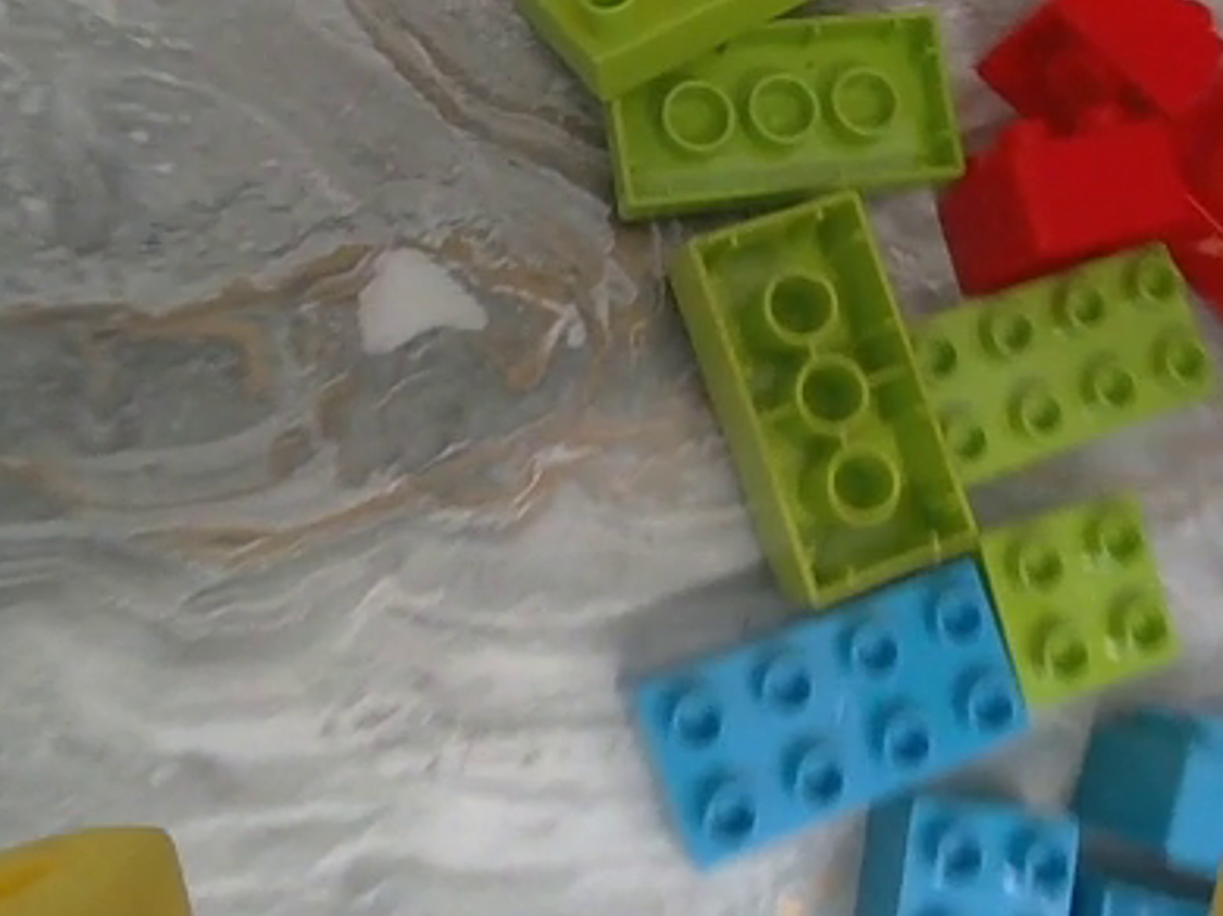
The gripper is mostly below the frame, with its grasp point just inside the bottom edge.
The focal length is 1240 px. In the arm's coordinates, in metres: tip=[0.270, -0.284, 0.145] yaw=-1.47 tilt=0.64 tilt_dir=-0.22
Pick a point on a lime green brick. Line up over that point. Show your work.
Lime green brick: pixel (801, 340)
Going straight down, the gripper lands at: (536, 745)
Offset right in the picture ≈ 0.041 m
Offset up in the picture ≈ 0.068 m
Picture right, in the arm's axes = (cos(yaw), sin(yaw)) = (cos(-1.47), sin(-1.47)) = (0.101, -0.995)
Picture up, in the arm's axes = (-sin(yaw), cos(yaw)) = (0.995, 0.101)
Move = offset right × picture right + offset up × picture up = 0.041 × (0.101, -0.995) + 0.068 × (0.995, 0.101) = (0.072, -0.034) m
Goal = tip + move = (0.270, -0.284) + (0.072, -0.034) = (0.342, -0.318) m
Length of the move = √(0.072² + (-0.034)²) = 0.080 m
Lined up before the move (within 0.02 m)? 0.080 ≥ 0.02, so no
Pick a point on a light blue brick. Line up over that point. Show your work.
Light blue brick: pixel (813, 723)
Going straight down, the gripper lands at: (536, 745)
Offset right in the picture ≈ 0.044 m
Offset up in the picture ≈ 0.005 m
Picture right, in the arm's axes = (cos(yaw), sin(yaw)) = (cos(-1.47), sin(-1.47)) = (0.101, -0.995)
Picture up, in the arm's axes = (-sin(yaw), cos(yaw)) = (0.995, 0.101)
Move = offset right × picture right + offset up × picture up = 0.044 × (0.101, -0.995) + 0.005 × (0.995, 0.101) = (0.009, -0.043) m
Goal = tip + move = (0.270, -0.284) + (0.009, -0.043) = (0.279, -0.327) m
Length of the move = √(0.009² + (-0.043)²) = 0.044 m
Lined up before the move (within 0.02 m)? 0.044 ≥ 0.02, so no
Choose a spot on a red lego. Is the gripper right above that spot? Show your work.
Red lego: pixel (1114, 48)
Going straight down, the gripper lands at: (536, 745)
Offset right in the picture ≈ 0.096 m
Offset up in the picture ≈ 0.121 m
Picture right, in the arm's axes = (cos(yaw), sin(yaw)) = (cos(-1.47), sin(-1.47)) = (0.101, -0.995)
Picture up, in the arm's axes = (-sin(yaw), cos(yaw)) = (0.995, 0.101)
Move = offset right × picture right + offset up × picture up = 0.096 × (0.101, -0.995) + 0.121 × (0.995, 0.101) = (0.130, -0.083) m
Goal = tip + move = (0.270, -0.284) + (0.130, -0.083) = (0.400, -0.367) m
Length of the move = √(0.130² + (-0.083)²) = 0.154 m
Lined up (within 0.02 m)? 0.154 ≥ 0.02, so no
